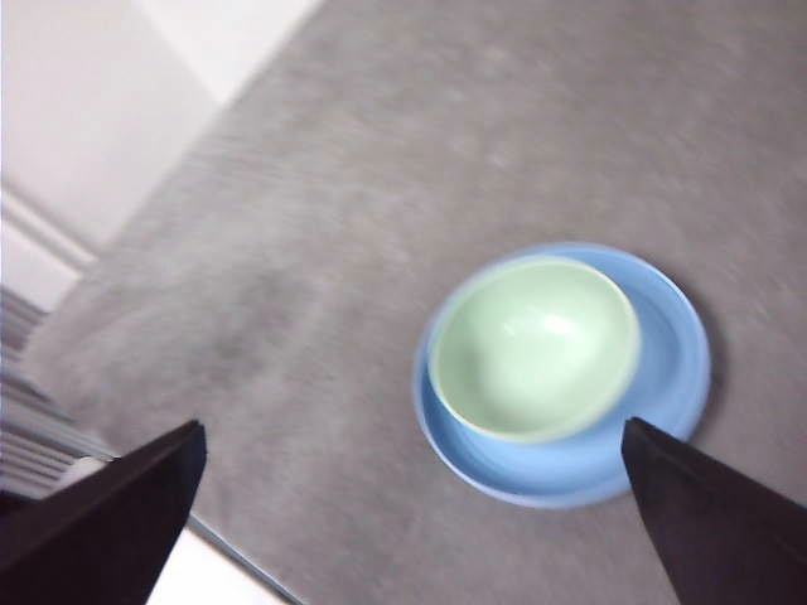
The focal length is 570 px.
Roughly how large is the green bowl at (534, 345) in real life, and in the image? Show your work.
Real span ≈ 13.8 cm
Edge pixels: (429, 349), (638, 349)
Span in the image = 638 - 429 = 209 px
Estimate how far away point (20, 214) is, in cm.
122.4
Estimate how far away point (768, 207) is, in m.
0.415
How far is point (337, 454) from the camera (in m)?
0.455
